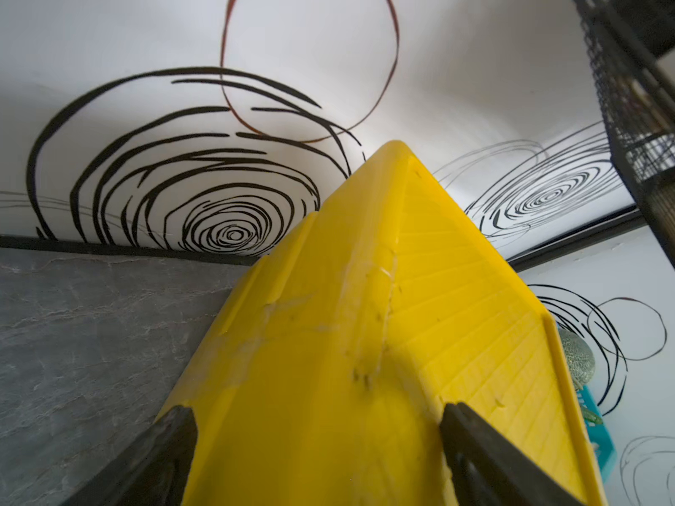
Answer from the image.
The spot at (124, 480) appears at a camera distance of 2.3in.
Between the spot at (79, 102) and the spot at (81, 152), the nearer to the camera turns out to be the spot at (79, 102).
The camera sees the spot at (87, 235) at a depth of 9.4in.
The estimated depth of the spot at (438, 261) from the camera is 6.1in.
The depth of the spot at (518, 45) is 8.6in.
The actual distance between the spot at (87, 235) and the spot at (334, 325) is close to 10.6in.
